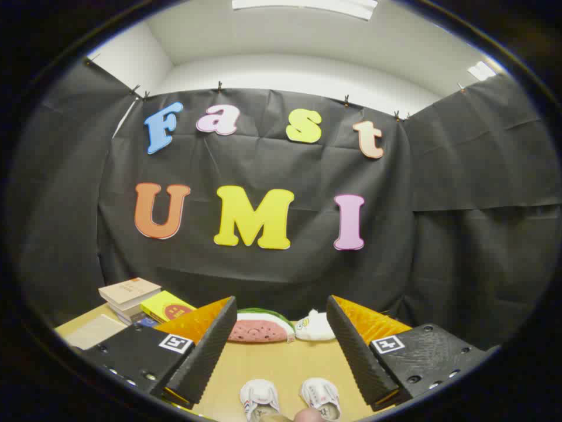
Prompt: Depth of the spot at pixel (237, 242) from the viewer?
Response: about 818 mm

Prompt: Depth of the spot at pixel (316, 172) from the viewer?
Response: about 889 mm

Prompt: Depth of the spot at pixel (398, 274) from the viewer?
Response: about 847 mm

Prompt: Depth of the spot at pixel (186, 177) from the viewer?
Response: about 826 mm

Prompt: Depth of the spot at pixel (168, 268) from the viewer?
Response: about 755 mm

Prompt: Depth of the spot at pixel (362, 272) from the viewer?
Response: about 851 mm

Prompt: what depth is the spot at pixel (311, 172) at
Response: about 887 mm

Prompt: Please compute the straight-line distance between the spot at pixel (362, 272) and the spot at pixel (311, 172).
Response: about 629 mm

